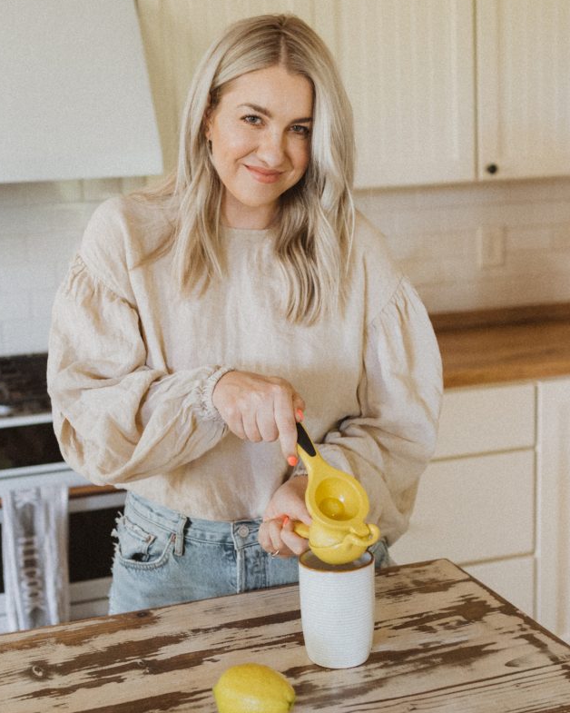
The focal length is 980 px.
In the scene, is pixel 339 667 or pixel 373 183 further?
pixel 373 183

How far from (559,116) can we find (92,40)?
1.37 m

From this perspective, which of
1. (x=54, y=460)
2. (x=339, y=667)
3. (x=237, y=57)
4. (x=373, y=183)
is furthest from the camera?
(x=373, y=183)

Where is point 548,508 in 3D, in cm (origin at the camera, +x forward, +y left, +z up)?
(262, -70, -40)

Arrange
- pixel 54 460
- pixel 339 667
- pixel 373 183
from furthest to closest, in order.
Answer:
pixel 373 183, pixel 54 460, pixel 339 667

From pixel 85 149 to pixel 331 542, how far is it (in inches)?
61.6

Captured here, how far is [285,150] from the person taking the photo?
4.52ft

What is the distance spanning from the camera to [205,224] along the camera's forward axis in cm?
142

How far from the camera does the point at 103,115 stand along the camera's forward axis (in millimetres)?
2357

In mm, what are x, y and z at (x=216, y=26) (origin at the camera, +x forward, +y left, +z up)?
(2520, 176, 848)

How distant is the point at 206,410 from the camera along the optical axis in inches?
49.0

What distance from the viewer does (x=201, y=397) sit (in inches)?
49.1

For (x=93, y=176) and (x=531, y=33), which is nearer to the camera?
(x=93, y=176)

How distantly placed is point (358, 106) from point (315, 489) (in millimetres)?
1769

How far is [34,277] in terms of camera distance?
2.80m

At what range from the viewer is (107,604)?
2.34 metres

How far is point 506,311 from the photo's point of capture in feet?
10.5

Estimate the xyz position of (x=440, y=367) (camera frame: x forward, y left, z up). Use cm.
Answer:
(142, -22, -2)

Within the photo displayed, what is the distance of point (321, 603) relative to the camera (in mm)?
1047

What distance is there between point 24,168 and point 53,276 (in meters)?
0.55

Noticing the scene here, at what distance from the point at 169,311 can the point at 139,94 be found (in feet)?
3.77

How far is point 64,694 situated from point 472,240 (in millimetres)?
2428
